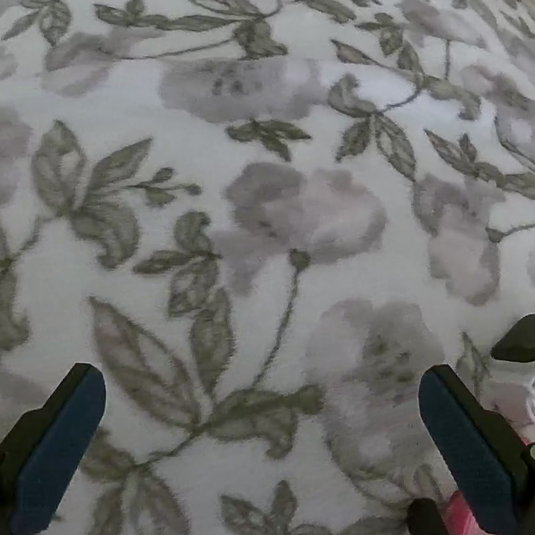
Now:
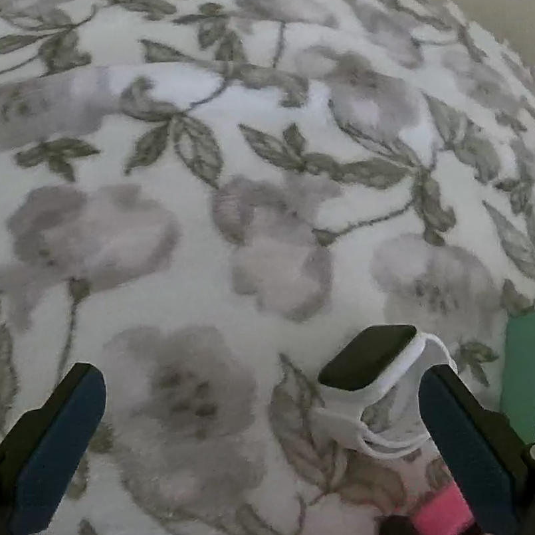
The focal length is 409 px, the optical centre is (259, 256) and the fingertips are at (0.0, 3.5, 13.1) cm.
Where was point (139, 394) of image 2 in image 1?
[352, 360]
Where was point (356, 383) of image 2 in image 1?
[527, 357]
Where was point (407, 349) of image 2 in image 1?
out of view
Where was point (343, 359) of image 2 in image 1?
[509, 340]
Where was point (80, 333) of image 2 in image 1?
[300, 301]
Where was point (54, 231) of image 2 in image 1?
[274, 205]
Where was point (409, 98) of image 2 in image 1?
out of view
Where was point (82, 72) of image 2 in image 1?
[290, 61]
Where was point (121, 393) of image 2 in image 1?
[338, 358]
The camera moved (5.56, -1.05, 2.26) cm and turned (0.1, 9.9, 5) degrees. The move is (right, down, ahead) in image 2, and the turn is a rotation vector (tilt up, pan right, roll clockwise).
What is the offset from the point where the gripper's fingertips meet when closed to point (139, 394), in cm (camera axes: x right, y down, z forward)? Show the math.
Match in image 1: (352, 360)
Lens distortion: too large to triangulate
Depth by eye ~ 13.6 cm
Right of the camera ~ -4.3 cm
Down from the camera ~ 4.9 cm
From the fingertips = (right, down, depth) - fingertips = (-4.3, 4.9, 13.6) - (0.0, 3.5, 13.1) = (-4.3, 1.4, 0.5) cm
Is that point where the fingertips would close? maybe
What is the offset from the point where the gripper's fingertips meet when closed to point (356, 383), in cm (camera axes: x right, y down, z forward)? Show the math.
Match in image 1: (527, 357)
Lens distortion: too large to triangulate
Depth by eye ~ 13.2 cm
Right of the camera ~ 3.3 cm
Down from the camera ~ 4.3 cm
From the fingertips = (right, down, depth) - fingertips = (3.3, 4.3, 13.2) - (0.0, 3.5, 13.1) = (3.3, 0.8, 0.1) cm
Is that point where the fingertips would close? maybe
